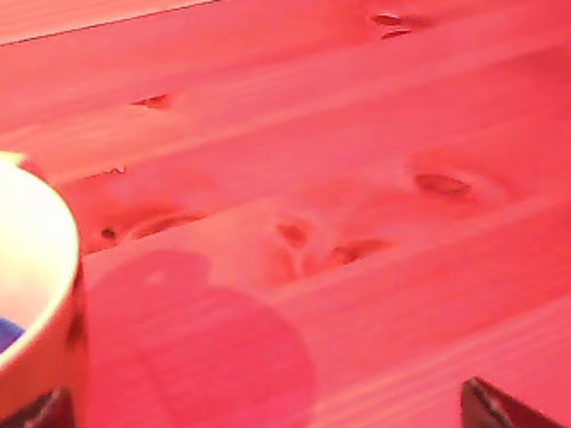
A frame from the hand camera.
which one is more distant point column 349, row 373 or point column 513, row 110
Answer: point column 513, row 110
What's the distance to point column 392, row 354 from the camera position?
Answer: roughly 24.6 cm
How far away from the viewer does point column 477, row 83 sit?
Answer: roughly 38.4 cm
What's the depth of point column 179, row 403 in this frame?
Answer: roughly 22.7 cm
Checking: how far is point column 380, row 324 from my camera right now?
Answer: roughly 25.6 cm
Compute the depth of point column 238, row 217 in camera coordinates.
Answer: roughly 29.8 cm
How far apart are point column 179, row 403 and point column 238, row 217 in real space, point to point?
Answer: roughly 9.0 cm
